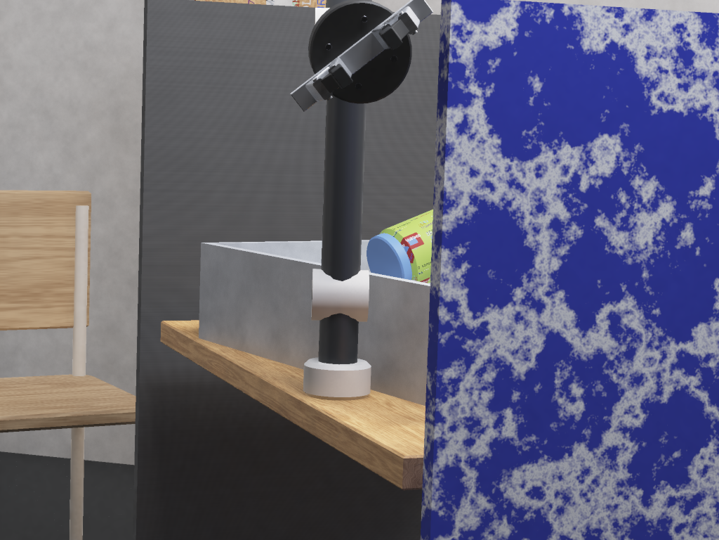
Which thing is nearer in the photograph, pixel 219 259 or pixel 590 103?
pixel 590 103

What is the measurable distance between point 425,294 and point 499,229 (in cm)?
33.1

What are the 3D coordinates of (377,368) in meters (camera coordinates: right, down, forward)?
(0.019, 0.102, 1.697)

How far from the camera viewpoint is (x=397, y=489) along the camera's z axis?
2.43 metres

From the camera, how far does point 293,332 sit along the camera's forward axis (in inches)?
72.58

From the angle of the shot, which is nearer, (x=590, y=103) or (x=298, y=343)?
(x=590, y=103)

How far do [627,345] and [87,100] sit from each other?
3.50 metres

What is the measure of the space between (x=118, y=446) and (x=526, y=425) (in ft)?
11.54

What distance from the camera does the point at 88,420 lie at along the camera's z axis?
3056 mm

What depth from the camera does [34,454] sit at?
188.87 inches

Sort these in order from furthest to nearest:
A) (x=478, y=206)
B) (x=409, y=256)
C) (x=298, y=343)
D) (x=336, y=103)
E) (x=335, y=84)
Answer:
(x=409, y=256)
(x=298, y=343)
(x=336, y=103)
(x=478, y=206)
(x=335, y=84)

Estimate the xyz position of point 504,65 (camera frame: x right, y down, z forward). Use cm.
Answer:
(11.4, -16.0, 128.3)

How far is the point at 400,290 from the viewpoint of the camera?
165.7 cm

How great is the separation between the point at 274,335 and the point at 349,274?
0.876 feet

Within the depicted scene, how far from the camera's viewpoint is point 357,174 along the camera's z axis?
163.5cm

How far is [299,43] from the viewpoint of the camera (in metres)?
2.31

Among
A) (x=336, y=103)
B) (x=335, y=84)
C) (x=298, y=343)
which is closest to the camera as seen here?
(x=335, y=84)

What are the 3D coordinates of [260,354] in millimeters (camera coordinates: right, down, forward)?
(-116, 99, 1910)

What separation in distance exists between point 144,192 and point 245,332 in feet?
1.30

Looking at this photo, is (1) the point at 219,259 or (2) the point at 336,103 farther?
(1) the point at 219,259

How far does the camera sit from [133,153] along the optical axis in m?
4.63

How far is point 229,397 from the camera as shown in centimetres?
232.5

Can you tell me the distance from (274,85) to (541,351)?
1.07 meters
